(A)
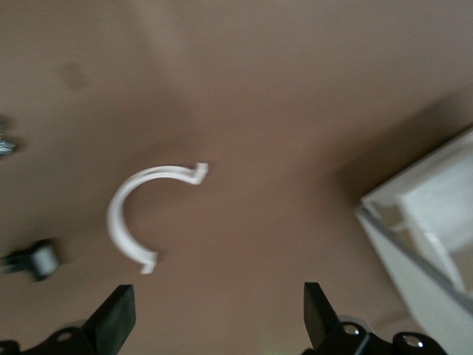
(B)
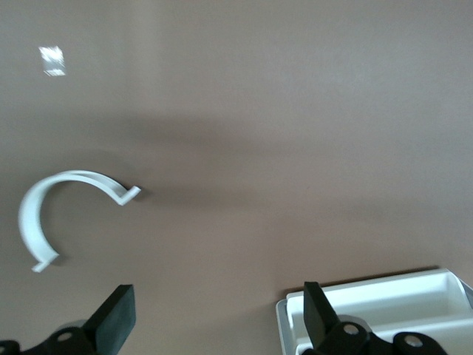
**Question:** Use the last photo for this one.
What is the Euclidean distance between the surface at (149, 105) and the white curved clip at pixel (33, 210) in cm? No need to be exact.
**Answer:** Around 23 cm.

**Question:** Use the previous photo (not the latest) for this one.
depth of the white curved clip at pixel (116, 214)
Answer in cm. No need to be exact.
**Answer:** About 42 cm from the camera.

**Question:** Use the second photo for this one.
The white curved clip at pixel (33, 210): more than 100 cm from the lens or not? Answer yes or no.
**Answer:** no

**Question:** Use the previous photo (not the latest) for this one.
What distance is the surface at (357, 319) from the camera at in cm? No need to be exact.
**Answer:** 62 cm, roughly.

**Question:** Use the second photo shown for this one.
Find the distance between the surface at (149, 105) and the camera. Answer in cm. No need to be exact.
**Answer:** The depth is 37 cm.

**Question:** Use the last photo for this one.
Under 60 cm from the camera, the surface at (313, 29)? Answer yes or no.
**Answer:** yes

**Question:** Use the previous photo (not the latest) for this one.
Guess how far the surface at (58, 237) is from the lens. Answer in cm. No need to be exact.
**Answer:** About 42 cm from the camera.

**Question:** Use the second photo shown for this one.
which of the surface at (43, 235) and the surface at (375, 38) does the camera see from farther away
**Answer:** Farther: the surface at (43, 235)

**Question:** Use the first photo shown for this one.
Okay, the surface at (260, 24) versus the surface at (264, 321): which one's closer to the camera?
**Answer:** Pretty sure it's the surface at (260, 24).

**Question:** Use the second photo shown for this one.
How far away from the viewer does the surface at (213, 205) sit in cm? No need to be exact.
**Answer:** 41 cm, roughly.

